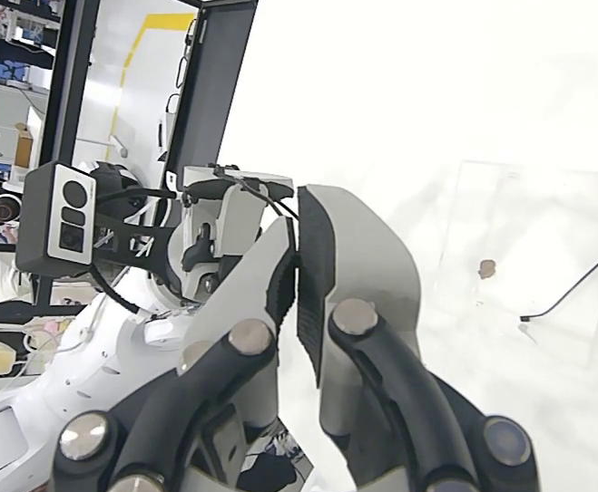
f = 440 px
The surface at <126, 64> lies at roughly 3147 mm from the camera.
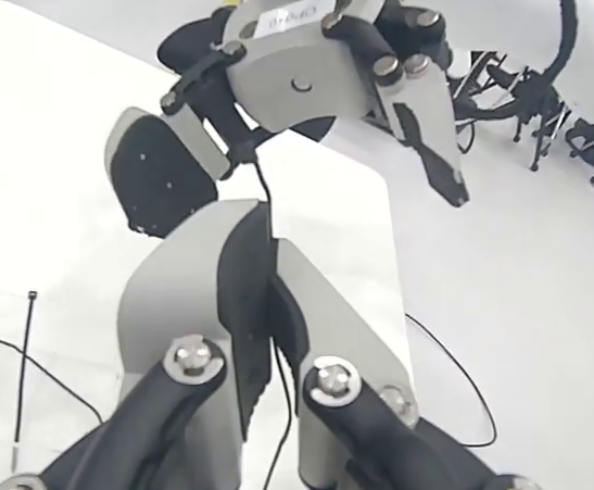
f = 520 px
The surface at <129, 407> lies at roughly 81 mm from the camera.
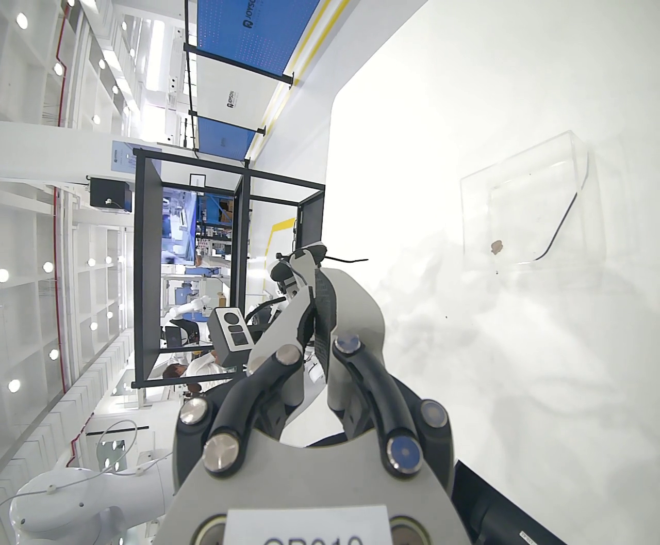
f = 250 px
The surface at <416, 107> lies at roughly 357 mm from the camera.
